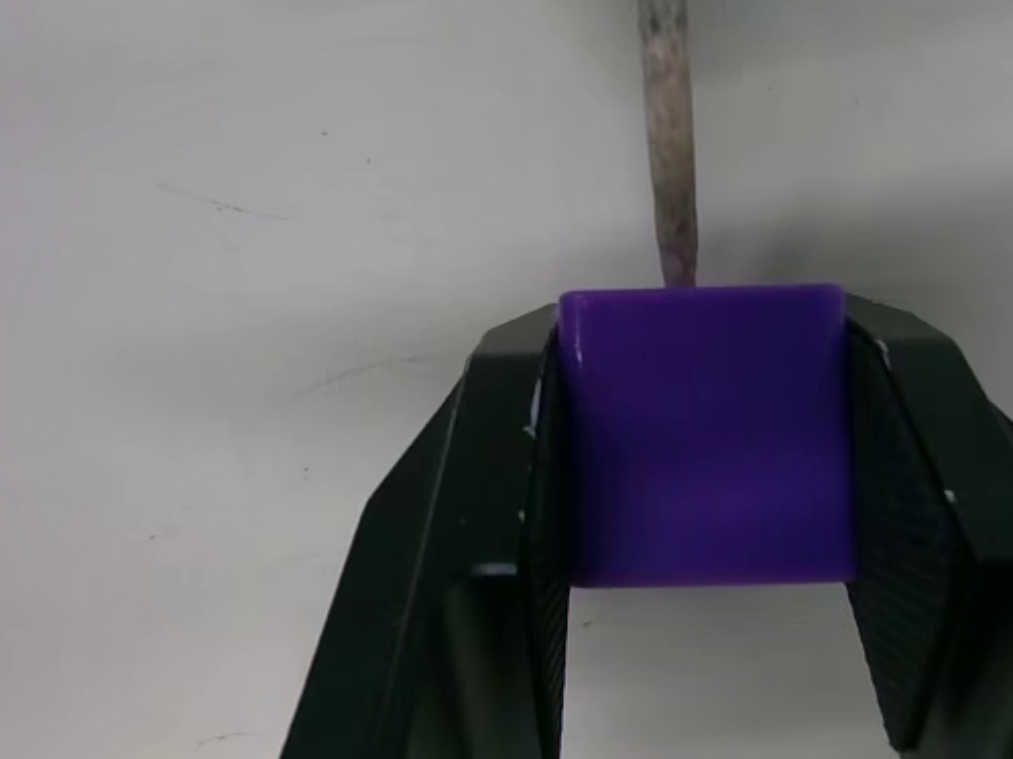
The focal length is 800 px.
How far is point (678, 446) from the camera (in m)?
0.076
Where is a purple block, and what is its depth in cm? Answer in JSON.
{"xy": [708, 391], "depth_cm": 7.6}
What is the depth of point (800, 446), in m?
0.075
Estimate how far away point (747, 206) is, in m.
0.104
